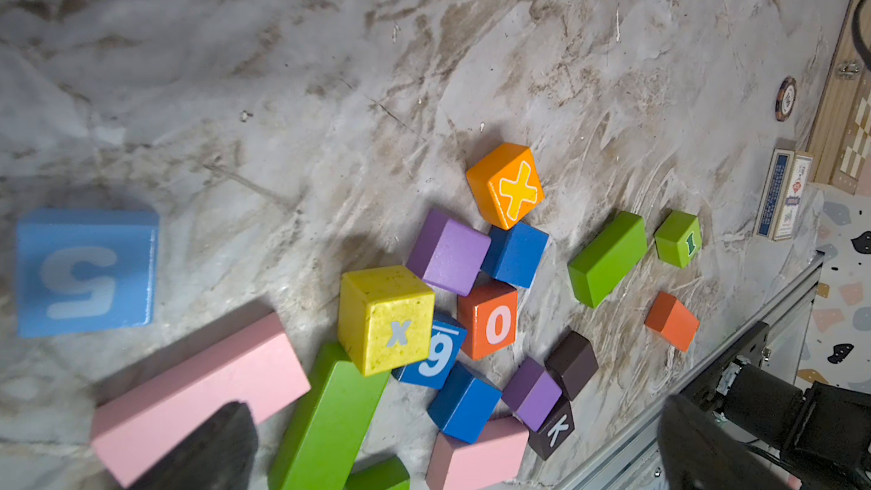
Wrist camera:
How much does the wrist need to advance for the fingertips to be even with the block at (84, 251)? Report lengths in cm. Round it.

3 cm

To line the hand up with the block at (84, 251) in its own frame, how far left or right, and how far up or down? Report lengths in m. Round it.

left 0.10 m and up 0.02 m

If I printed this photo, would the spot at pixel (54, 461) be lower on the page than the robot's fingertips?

yes

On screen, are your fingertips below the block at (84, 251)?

yes

